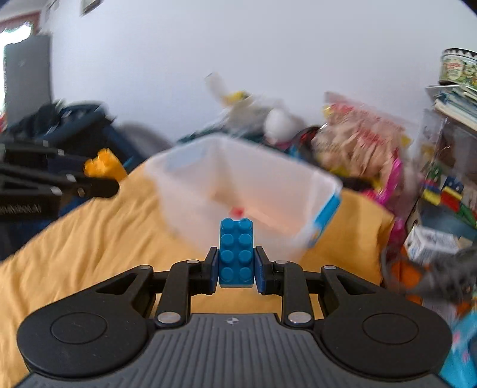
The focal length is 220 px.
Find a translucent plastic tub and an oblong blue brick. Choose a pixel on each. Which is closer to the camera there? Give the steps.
Translucent plastic tub: at (209, 167), depth ≈ 45.1 cm
Oblong blue brick: at (236, 253), depth ≈ 13.3 cm
Comparison: 13.3 < 45.1
Closer to the camera: oblong blue brick
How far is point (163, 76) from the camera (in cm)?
80.4
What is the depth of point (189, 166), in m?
0.412
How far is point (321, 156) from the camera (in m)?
0.457
